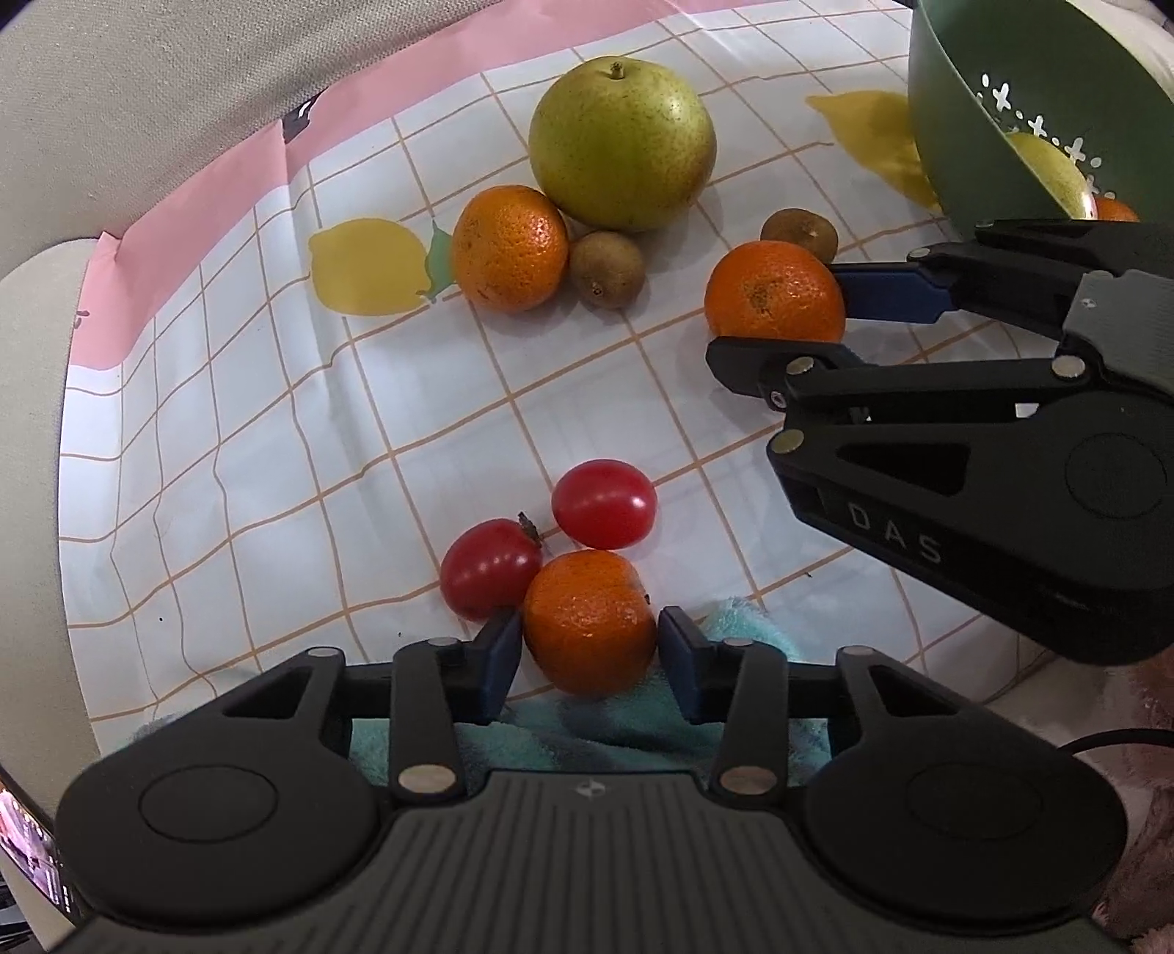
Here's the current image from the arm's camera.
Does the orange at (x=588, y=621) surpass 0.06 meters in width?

nope

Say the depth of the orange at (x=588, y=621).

13.4 centimeters

